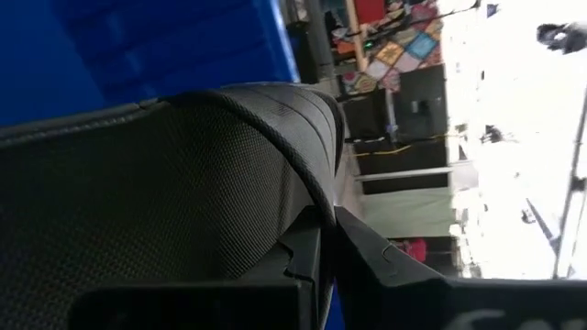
* **the spot at pixel (372, 185) depth estimate:** 516 cm
* **the spot at pixel (454, 75) depth estimate:** 409 cm
* **the spot at pixel (382, 36) depth estimate:** 288 cm
* **the spot at pixel (531, 114) depth estimate:** 362 cm
* **the spot at pixel (508, 159) depth estimate:** 406 cm
